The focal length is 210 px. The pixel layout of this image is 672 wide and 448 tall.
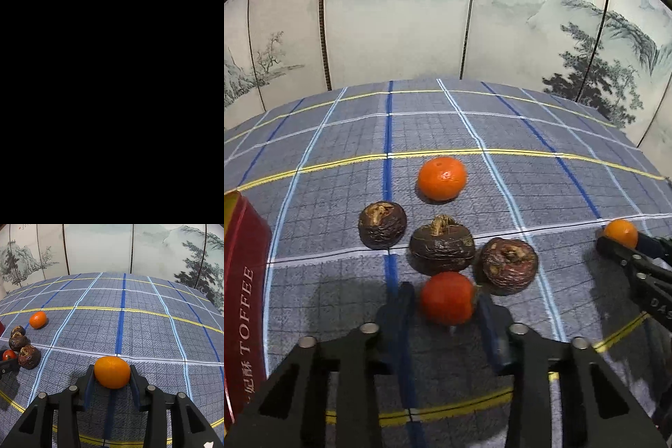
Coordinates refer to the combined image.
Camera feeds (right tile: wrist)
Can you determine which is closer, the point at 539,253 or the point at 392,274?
the point at 392,274

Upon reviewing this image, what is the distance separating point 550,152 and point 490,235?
173 millimetres

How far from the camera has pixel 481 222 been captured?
0.539ft

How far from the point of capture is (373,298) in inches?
4.72

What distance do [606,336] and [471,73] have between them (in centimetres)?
84.9

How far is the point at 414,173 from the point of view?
0.628 ft

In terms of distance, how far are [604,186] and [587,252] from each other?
132mm

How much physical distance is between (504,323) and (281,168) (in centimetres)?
26.8

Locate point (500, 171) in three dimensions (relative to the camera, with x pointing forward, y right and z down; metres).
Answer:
(0.206, 0.053, -0.054)

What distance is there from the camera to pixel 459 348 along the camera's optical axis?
0.107 metres

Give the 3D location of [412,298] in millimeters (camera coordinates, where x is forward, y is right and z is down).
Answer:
(103, -18, 38)

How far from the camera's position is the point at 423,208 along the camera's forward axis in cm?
16.7

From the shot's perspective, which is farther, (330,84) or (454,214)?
(330,84)

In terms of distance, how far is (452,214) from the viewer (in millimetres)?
165

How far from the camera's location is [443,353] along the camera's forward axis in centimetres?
10.5

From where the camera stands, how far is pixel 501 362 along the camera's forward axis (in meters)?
0.063

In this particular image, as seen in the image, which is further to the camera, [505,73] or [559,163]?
[505,73]
